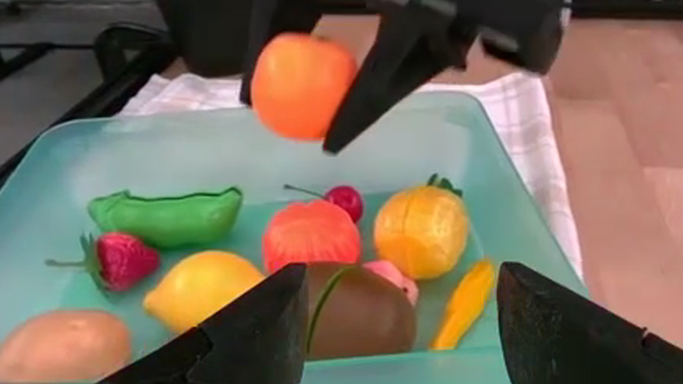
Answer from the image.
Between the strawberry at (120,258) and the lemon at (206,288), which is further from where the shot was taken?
the strawberry
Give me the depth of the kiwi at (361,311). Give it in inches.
8.6 inches
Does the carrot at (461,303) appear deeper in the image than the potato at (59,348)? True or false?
true
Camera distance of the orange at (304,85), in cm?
24.3 centimeters
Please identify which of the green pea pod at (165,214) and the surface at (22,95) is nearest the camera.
the green pea pod at (165,214)
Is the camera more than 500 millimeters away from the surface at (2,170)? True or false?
false
